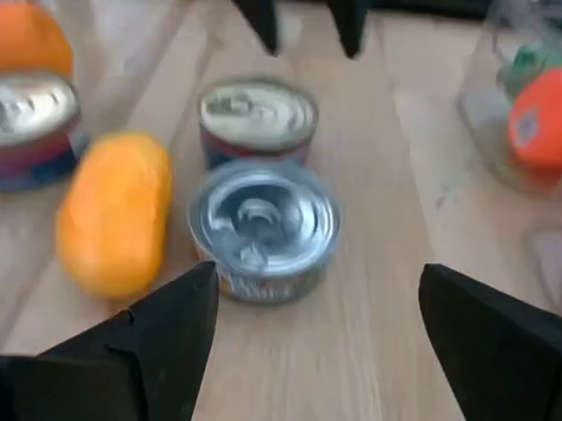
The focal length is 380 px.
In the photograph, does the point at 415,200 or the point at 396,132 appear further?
the point at 396,132

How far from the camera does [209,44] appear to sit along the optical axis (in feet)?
1.348

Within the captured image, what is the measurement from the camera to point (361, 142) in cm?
32.2

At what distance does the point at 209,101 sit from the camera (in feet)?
0.889

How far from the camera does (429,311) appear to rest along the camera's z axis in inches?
3.84

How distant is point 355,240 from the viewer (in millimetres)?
252

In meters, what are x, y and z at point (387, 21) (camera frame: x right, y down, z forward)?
(0.138, -0.246, 0.497)

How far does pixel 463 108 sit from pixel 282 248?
0.273m

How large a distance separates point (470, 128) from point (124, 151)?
0.299 m

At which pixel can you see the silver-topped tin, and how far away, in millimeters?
(264, 229), 207 millimeters

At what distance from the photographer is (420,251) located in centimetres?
25.1

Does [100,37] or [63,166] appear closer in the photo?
[63,166]

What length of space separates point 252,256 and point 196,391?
0.359 ft

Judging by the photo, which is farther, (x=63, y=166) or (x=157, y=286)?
(x=63, y=166)

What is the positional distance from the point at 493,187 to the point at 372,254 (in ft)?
0.425

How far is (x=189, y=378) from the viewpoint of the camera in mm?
82

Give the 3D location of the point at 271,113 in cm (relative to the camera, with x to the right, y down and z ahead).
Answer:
(-0.7, -6.8, 26.7)

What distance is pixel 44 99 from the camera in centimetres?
25.1
